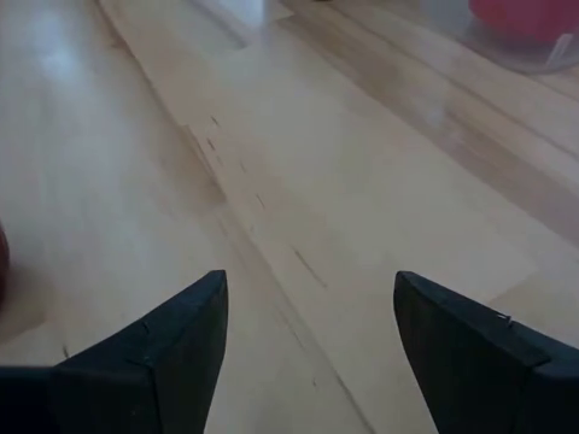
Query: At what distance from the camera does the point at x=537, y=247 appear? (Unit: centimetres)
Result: 16.7
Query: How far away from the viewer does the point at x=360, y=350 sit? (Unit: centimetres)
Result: 14.5
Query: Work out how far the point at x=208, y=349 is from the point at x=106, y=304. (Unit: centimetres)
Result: 10.2
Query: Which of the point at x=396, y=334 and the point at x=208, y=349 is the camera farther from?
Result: point at x=396, y=334
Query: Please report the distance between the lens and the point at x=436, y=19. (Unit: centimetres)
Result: 30.2
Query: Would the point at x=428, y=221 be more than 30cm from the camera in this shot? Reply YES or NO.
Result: NO.
